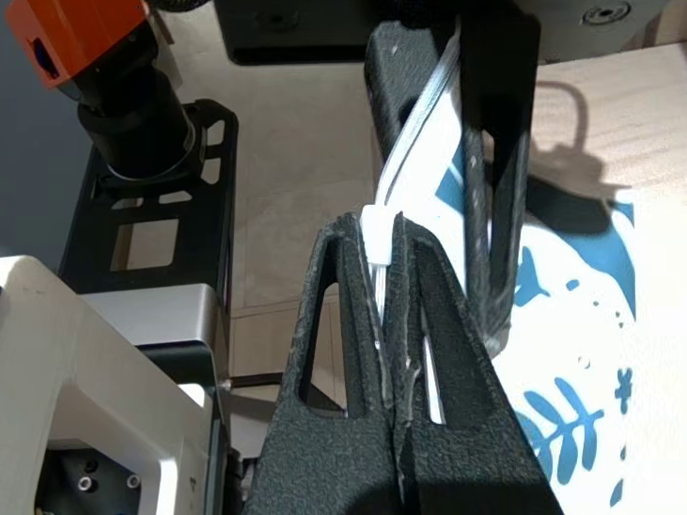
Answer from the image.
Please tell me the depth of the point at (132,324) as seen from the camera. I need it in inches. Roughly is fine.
19 in
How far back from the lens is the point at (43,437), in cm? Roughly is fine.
25 cm
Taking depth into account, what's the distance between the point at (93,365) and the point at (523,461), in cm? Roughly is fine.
26 cm
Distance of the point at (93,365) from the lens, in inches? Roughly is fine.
12 in
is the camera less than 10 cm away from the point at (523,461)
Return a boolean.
true
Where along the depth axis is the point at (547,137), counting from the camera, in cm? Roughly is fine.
38 cm
